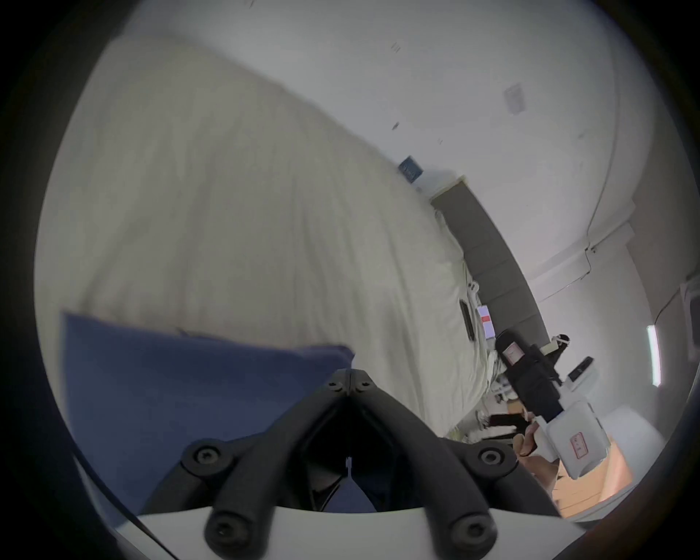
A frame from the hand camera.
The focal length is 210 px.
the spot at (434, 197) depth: 129.6 centimetres.
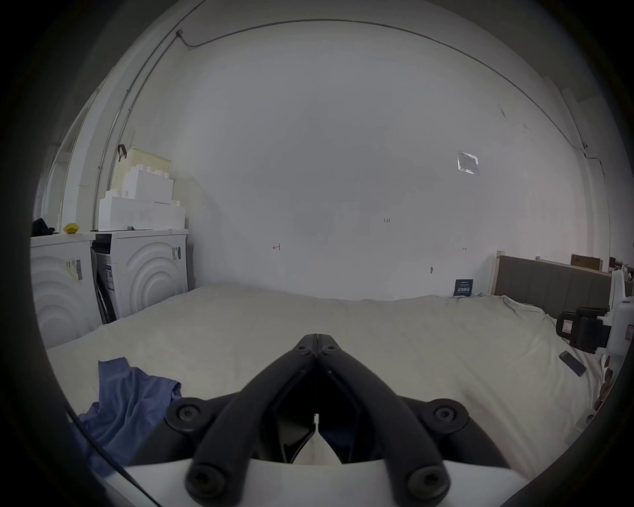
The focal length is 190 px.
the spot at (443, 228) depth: 102.4 centimetres.
